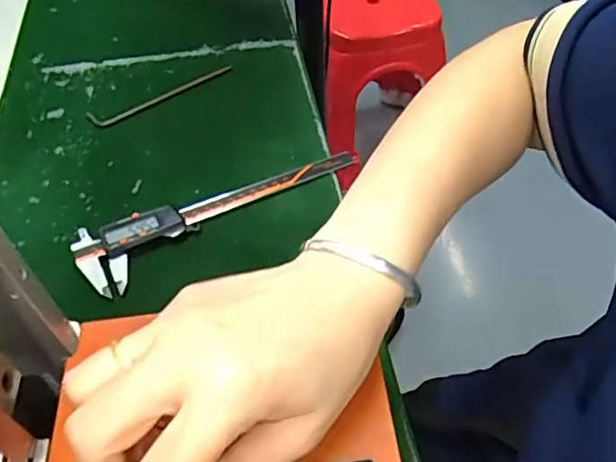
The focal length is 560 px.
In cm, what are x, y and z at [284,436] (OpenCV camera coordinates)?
(-0.8, 7.6, 20.9)

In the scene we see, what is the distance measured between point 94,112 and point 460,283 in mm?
625

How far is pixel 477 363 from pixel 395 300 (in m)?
0.812

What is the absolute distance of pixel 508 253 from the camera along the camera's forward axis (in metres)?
0.885

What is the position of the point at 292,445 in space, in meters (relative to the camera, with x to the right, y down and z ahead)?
(-0.005, 0.079, 0.209)

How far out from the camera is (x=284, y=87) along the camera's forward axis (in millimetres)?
569

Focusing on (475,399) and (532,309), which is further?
(532,309)

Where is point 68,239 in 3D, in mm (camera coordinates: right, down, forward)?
(-184, 7, 451)

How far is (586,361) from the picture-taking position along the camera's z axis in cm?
35.4

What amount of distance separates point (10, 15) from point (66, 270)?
0.384 metres

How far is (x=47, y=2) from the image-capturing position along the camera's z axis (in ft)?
2.219

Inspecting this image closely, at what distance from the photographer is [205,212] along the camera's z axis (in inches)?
18.08

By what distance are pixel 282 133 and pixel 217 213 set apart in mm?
117

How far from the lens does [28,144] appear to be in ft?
1.723

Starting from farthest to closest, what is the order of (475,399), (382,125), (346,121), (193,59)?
(382,125) > (346,121) > (193,59) > (475,399)

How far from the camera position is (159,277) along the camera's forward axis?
42.3 cm

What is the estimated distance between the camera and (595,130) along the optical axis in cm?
28.3

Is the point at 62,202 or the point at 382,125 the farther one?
the point at 382,125

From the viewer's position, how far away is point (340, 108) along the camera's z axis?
4.272 ft

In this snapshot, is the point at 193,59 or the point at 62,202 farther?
the point at 193,59

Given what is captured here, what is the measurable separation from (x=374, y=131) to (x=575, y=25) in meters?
1.409

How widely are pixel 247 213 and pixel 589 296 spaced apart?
0.694 m

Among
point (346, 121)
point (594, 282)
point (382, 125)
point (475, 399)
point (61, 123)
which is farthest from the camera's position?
point (382, 125)
